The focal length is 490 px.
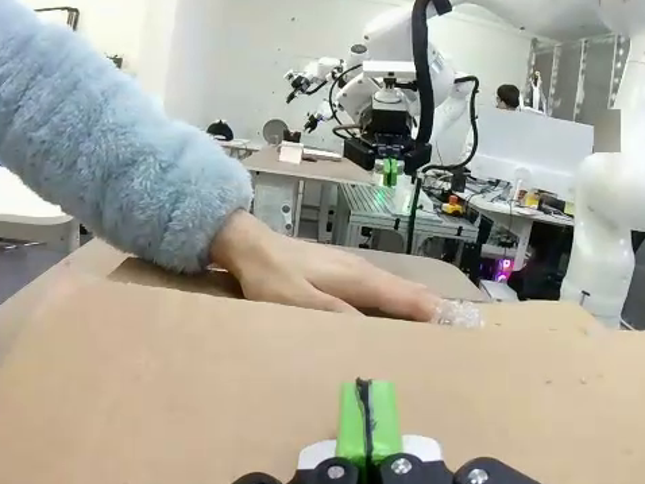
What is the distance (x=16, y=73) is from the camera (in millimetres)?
287

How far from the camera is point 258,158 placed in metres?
2.271

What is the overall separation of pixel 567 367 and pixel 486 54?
205.86 inches

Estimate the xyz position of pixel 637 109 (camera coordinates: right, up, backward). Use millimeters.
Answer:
(446, 195, -578)

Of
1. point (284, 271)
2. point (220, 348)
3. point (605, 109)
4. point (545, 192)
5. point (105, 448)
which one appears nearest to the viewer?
point (105, 448)

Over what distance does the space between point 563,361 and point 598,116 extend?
4214 mm

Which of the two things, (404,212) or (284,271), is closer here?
(284,271)

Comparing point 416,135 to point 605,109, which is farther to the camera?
point 605,109

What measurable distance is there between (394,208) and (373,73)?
1622 mm

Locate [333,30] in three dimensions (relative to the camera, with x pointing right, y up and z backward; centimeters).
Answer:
(10.4, 208.9, -451.5)

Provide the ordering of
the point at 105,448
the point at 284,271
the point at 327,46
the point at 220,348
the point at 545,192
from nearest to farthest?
the point at 105,448
the point at 220,348
the point at 284,271
the point at 545,192
the point at 327,46

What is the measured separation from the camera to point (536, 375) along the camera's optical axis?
6.62 inches

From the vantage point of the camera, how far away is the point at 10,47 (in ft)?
0.936

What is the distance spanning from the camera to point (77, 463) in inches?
4.80

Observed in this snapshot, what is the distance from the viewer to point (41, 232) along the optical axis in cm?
85.0

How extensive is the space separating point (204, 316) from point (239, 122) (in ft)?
15.969

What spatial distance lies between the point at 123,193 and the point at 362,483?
25.7cm

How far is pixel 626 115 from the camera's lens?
596mm

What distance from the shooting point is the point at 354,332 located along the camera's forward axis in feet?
0.639

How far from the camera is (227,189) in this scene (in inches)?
12.48

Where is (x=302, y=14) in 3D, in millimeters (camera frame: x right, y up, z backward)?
(-199, 2237, -4441)

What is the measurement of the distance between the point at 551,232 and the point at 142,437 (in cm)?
259.2
